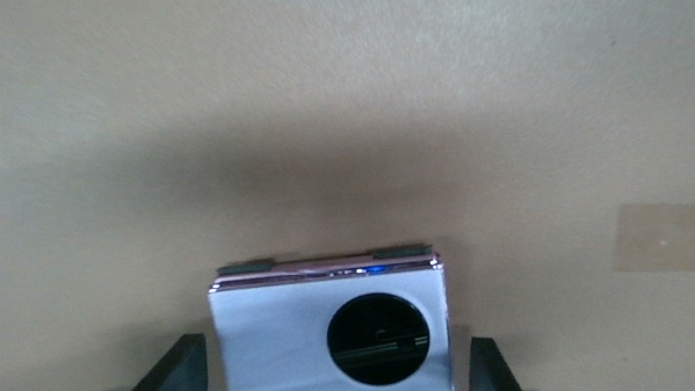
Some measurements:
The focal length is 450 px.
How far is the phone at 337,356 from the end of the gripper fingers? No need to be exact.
That's about 1 inch.
